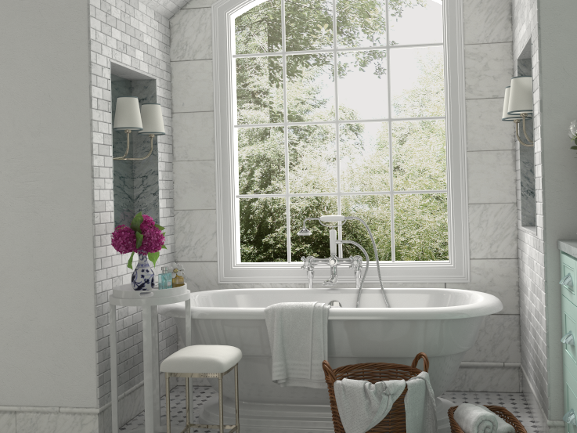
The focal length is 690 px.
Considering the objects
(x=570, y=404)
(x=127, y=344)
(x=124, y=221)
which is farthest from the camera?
(x=124, y=221)

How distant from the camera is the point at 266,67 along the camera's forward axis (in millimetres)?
10275

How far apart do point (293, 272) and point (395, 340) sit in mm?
1326

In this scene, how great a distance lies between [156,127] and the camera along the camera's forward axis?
472 centimetres

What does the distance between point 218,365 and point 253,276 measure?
5.31 feet

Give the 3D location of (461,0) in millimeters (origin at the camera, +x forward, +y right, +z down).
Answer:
(4730, 1206, -1508)

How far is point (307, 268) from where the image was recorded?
16.0 ft

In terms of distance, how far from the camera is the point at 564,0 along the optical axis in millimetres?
3468

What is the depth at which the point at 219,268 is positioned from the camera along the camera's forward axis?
5.18 m

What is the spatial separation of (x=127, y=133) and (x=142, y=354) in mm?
1454

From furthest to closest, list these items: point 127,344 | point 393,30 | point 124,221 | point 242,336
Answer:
point 393,30
point 124,221
point 127,344
point 242,336

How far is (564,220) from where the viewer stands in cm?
351

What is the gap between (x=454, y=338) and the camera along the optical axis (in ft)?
12.8

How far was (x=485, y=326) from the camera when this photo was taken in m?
4.79

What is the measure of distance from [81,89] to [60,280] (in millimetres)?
1115

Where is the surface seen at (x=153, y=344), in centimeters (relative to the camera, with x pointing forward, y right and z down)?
(424, -80, 76)

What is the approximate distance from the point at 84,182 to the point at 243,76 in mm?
6579

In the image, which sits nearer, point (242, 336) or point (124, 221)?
point (242, 336)

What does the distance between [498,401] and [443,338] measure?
3.40 feet

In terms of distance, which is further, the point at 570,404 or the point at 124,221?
the point at 124,221

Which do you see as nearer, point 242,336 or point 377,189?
point 242,336

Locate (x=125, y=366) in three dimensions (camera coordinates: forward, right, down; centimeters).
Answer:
(444, -101, 94)

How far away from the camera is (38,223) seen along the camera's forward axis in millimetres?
4147
